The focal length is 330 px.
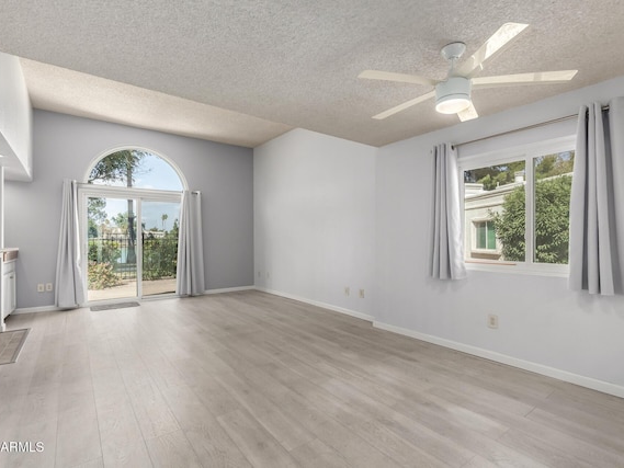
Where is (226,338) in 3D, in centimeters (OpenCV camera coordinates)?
(-100, 122, 384)

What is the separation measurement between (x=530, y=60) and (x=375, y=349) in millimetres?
2826

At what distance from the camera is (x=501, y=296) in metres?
3.05

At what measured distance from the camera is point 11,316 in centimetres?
484

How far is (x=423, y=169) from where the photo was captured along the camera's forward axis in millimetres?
3740

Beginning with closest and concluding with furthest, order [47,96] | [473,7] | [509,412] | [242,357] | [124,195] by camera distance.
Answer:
[473,7]
[509,412]
[242,357]
[47,96]
[124,195]

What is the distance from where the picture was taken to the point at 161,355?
3274mm

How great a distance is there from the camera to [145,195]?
20.2 feet

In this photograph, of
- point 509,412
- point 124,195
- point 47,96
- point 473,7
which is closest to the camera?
point 473,7

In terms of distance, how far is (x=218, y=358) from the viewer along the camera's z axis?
3.19 meters

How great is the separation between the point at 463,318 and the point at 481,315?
200 millimetres

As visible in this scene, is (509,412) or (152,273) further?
(152,273)

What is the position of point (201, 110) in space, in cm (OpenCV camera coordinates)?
(-172, -193, 509)

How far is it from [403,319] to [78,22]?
392 cm

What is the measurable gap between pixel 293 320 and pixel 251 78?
3.23 meters

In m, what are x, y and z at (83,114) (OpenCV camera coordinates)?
(-3.73, -1.95, 5.38)

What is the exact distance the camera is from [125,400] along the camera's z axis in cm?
238

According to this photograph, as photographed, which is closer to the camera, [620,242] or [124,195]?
[620,242]

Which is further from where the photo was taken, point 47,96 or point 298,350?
point 47,96

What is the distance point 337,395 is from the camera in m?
2.44

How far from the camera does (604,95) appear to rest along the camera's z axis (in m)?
2.47

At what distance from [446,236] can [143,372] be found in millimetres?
3171

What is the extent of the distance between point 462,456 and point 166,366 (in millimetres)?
2480
